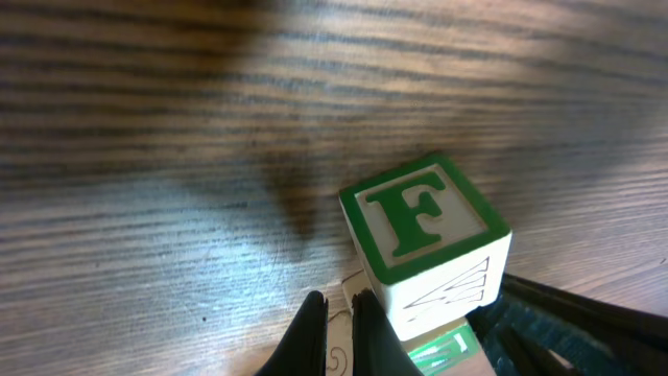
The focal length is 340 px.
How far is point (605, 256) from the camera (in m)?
0.175
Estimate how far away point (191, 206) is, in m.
0.077
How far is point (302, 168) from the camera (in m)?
0.079
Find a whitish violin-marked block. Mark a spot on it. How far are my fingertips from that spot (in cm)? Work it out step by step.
Where the fingertips would meet: at (332, 309), depth ~ 9.5 cm
Whitish violin-marked block: at (430, 233), depth ~ 7.5 cm
Forward = object depth - fingertip depth = 7.5 - 9.5 = -2.0 cm
Right of the fingertips ~ 2.2 cm
Down from the fingertips ~ -2.4 cm
Total distance = sqrt(forward**2 + right**2 + down**2) = sqrt((-2.0)**2 + 2.2**2 + (-2.4)**2) = 3.8 cm
